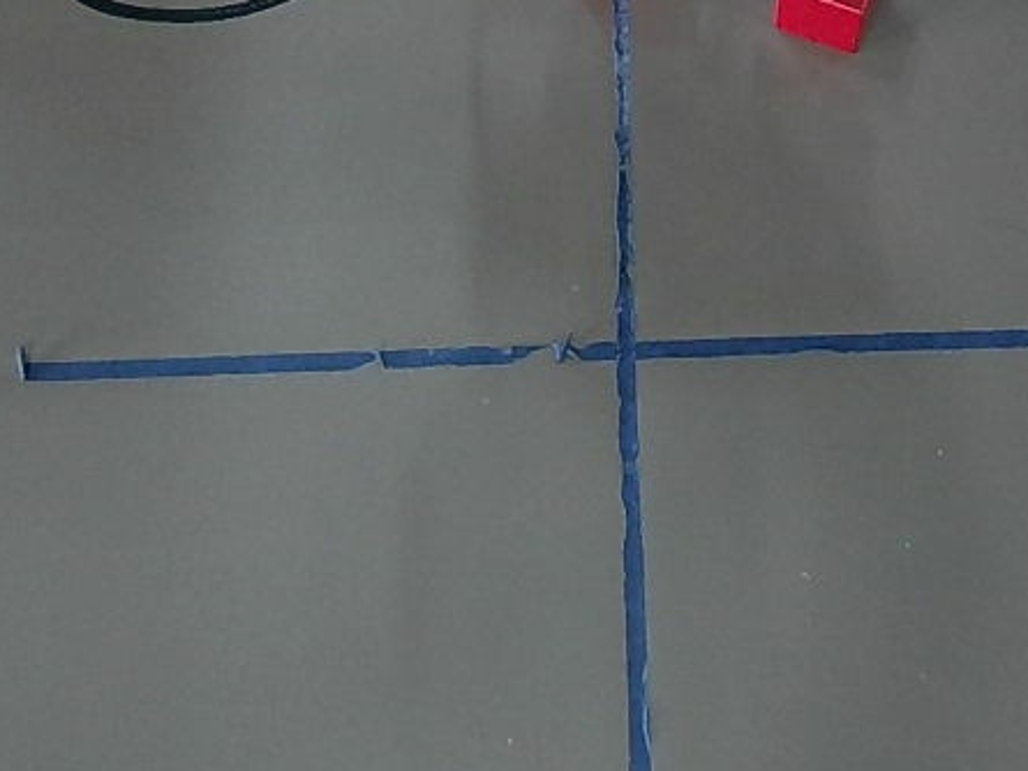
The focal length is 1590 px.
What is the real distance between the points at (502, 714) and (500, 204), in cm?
26.3
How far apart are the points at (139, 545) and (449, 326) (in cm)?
18.4
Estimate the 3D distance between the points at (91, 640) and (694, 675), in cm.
29.0
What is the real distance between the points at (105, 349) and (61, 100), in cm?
15.0
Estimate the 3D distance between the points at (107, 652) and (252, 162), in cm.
26.2
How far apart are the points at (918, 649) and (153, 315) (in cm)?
42.7
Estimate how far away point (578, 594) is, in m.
0.782
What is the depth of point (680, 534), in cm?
79.8
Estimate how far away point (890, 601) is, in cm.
78.7
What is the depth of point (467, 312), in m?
0.838
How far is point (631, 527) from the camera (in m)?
0.798
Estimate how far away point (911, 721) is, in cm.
76.4
